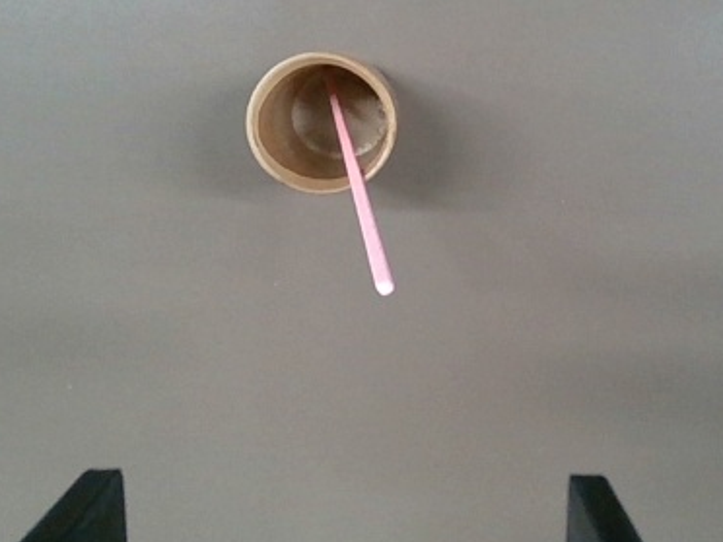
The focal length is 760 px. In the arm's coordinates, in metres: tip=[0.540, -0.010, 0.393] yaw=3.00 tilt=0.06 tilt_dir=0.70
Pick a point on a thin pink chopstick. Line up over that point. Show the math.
Thin pink chopstick: at (379, 265)
Going straight down, the gripper lands at: (391, 284)
Gap right in the image ~ -0.006 m
Gap up in the image ~ 0.006 m
Image right, in the arm's axes = (cos(yaw), sin(yaw)) = (cos(3.00), sin(3.00)) = (-0.990, 0.141)
Image up, in the arm's axes = (-sin(yaw), cos(yaw)) = (-0.141, -0.990)
Move = gap right * image right + gap up * image up = -0.006 * (-0.990, 0.141) + 0.006 * (-0.141, -0.990) = (0.005, -0.007) m
Goal = tip + move = (0.540, -0.010) + (0.005, -0.007) = (0.545, -0.017) m
Distance to move = sqrt(0.005**2 + (-0.007)**2) = 0.009 m
Lined up before the move (within 0.02 m)? 0.009 < 0.02, so yes
